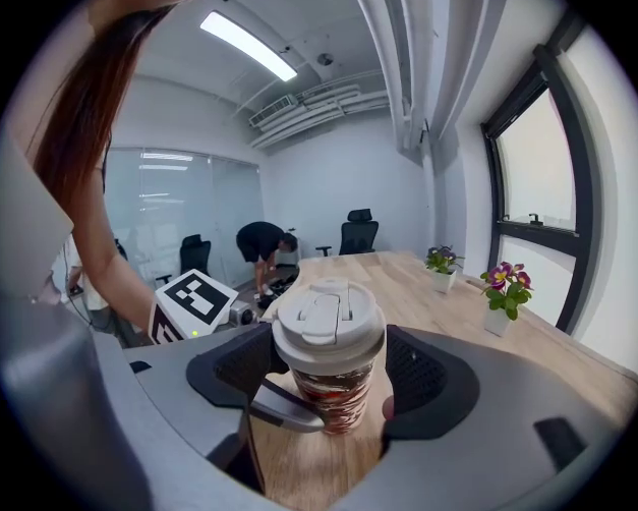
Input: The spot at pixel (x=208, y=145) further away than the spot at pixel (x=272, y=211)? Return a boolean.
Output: false
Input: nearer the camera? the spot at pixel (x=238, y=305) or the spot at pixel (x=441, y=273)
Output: the spot at pixel (x=238, y=305)
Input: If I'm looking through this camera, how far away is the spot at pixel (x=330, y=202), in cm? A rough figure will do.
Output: 261 centimeters
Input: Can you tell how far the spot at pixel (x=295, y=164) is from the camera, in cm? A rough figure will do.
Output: 276 centimeters
